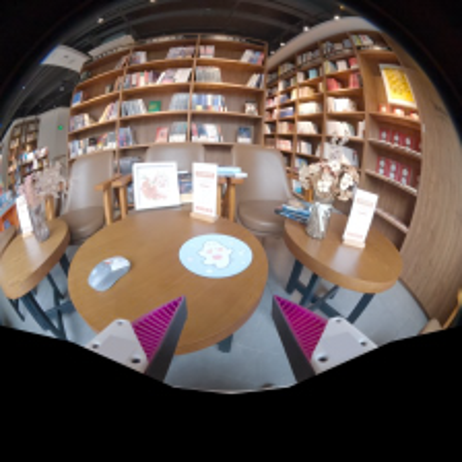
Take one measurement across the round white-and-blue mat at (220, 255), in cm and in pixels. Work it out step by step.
Real span: about 19.6 cm
Opposite edges: (180, 255), (252, 255)
Span in the image = 252 - 180 = 72 px
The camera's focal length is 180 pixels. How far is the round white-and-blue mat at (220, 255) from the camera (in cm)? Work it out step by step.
Depth = focal length * real span / span in the image = 180 * 19.6 / 72 = 49.0 cm
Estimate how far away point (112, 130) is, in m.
1.66
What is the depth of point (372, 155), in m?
1.44
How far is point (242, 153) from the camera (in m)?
1.26
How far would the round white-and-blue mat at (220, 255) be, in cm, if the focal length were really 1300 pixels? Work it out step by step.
Depth = focal length * real span / span in the image = 1300 * 19.6 / 72 = 353.9 cm
